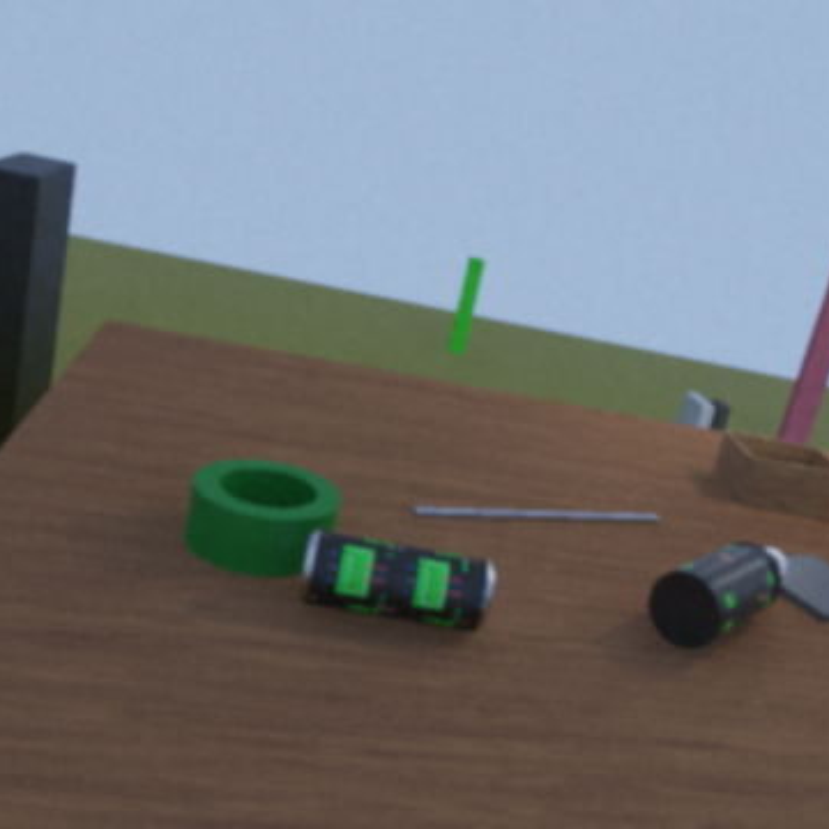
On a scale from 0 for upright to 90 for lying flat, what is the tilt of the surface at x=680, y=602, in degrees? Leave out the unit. 0
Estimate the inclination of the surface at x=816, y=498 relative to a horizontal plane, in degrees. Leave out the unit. 90
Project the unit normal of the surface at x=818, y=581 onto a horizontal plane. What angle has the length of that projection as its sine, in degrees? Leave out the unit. 0
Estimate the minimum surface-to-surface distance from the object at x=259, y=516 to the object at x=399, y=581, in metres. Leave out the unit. 0.011
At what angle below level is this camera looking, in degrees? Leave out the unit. 17
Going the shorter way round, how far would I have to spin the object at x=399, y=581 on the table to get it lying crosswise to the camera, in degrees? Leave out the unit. 0
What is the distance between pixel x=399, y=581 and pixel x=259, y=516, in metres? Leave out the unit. 0.115
